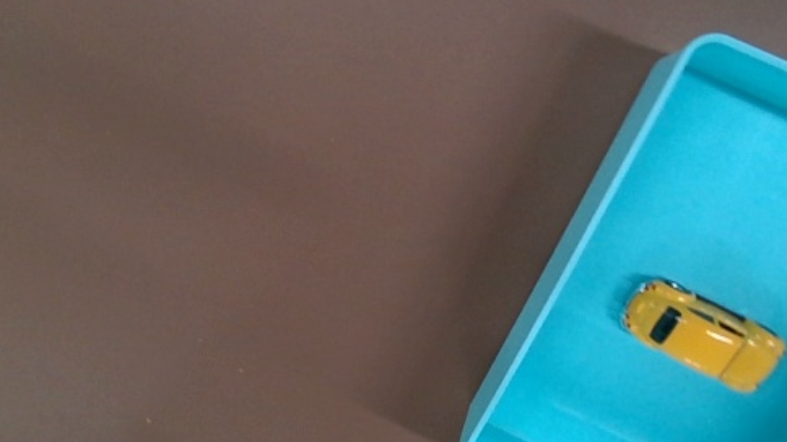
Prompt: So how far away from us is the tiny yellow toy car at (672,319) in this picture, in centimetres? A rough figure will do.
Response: Maybe 41 centimetres.

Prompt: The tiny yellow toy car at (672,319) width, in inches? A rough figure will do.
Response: Just about 2 inches.

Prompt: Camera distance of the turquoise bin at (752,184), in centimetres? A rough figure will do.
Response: I'd say 41 centimetres.

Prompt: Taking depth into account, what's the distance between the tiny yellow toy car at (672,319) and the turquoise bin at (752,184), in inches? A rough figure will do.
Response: 4 inches or so.

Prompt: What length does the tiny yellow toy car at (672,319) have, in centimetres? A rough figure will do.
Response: I'd put the tiny yellow toy car at (672,319) at 10 centimetres.

